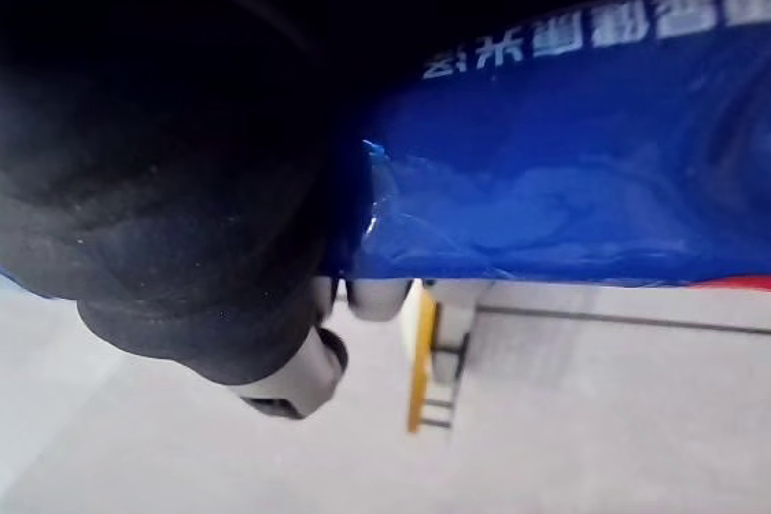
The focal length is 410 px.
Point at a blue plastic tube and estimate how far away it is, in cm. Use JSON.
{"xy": [568, 177], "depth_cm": 6.5}
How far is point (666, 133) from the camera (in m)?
0.059
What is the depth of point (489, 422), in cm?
61.2
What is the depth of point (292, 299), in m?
0.073
